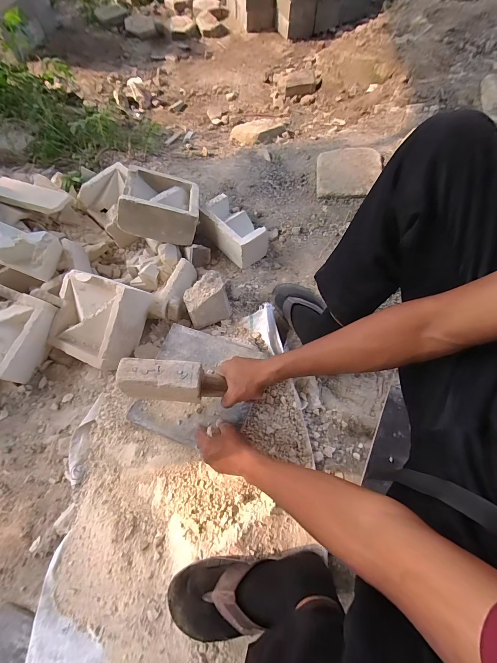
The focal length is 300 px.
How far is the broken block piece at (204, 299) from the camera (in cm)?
78.0
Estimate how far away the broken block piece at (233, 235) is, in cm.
88.3
